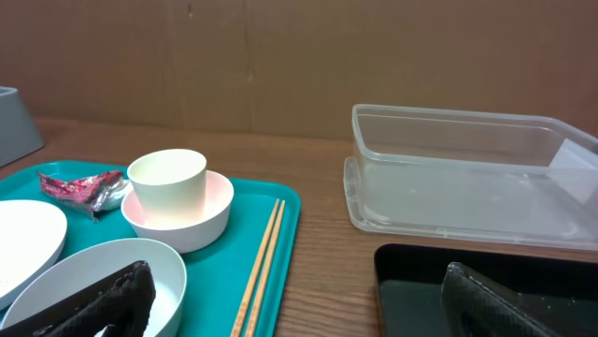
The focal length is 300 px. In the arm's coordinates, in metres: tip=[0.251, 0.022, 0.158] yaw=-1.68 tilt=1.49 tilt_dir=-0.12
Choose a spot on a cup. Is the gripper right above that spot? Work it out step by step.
Cup: pixel (166, 173)
Spot straight below the gripper: below the image
Gap right in the image ≈ -0.139 m
Gap up in the image ≈ 0.218 m
Image right, in the arm's axes = (cos(yaw), sin(yaw)) = (cos(-1.68), sin(-1.68)) = (-0.109, -0.994)
Image up, in the arm's axes = (-sin(yaw), cos(yaw)) = (0.994, -0.109)
Move = gap right × image right + gap up × image up = -0.139 × (-0.109, -0.994) + 0.218 × (0.994, -0.109) = (0.232, 0.114) m
Goal = tip + move = (0.251, 0.022) + (0.232, 0.114) = (0.483, 0.136) m
Distance to move = √(0.232² + 0.114²) = 0.258 m
Lined up (within 0.02 m)? 0.258 ≥ 0.02, so no
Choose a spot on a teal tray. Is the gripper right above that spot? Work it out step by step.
Teal tray: pixel (220, 263)
Spot straight below the gripper: below the image
Gap right in the image ≈ -0.073 m
Gap up in the image ≈ 0.165 m
Image right, in the arm's axes = (cos(yaw), sin(yaw)) = (cos(-1.68), sin(-1.68)) = (-0.109, -0.994)
Image up, in the arm's axes = (-sin(yaw), cos(yaw)) = (0.994, -0.109)
Move = gap right × image right + gap up × image up = -0.073 × (-0.109, -0.994) + 0.165 × (0.994, -0.109) = (0.172, 0.055) m
Goal = tip + move = (0.251, 0.022) + (0.172, 0.055) = (0.423, 0.077) m
Distance to move = √(0.172² + 0.055²) = 0.181 m
Lined up (within 0.02 m)? 0.181 ≥ 0.02, so no
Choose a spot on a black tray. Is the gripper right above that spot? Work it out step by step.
Black tray: pixel (555, 284)
Spot straight below the gripper: below the image
Gap right in the image ≈ 0.261 m
Gap up in the image ≈ 0.137 m
Image right, in the arm's axes = (cos(yaw), sin(yaw)) = (cos(-1.68), sin(-1.68)) = (-0.109, -0.994)
Image up, in the arm's axes = (-sin(yaw), cos(yaw)) = (0.994, -0.109)
Move = gap right × image right + gap up × image up = 0.261 × (-0.109, -0.994) + 0.137 × (0.994, -0.109) = (0.108, -0.274) m
Goal = tip + move = (0.251, 0.022) + (0.108, -0.274) = (0.359, -0.252) m
Distance to move = √(0.108² + (-0.274)²) = 0.295 m
Lined up (within 0.02 m)? 0.295 ≥ 0.02, so no
